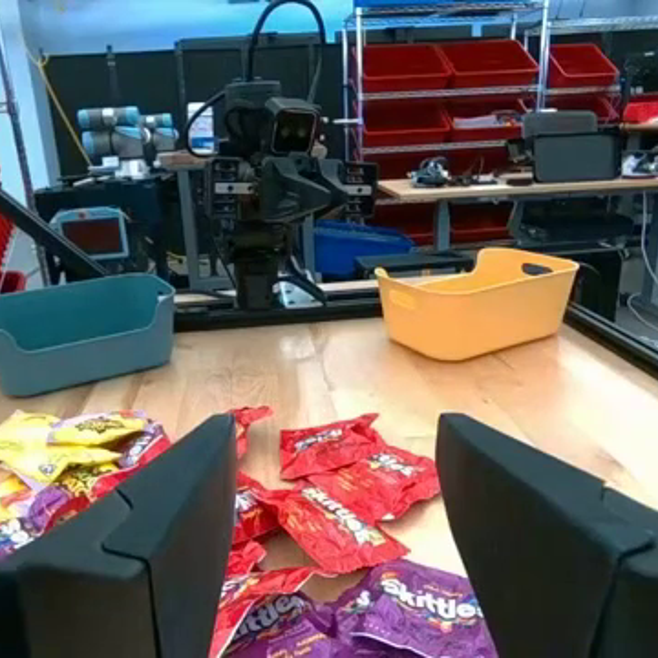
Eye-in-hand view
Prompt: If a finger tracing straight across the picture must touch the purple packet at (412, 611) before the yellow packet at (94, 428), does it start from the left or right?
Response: right

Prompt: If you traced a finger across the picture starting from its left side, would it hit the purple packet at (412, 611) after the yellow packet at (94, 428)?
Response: yes

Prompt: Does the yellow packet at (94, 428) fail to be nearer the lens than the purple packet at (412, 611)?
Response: yes

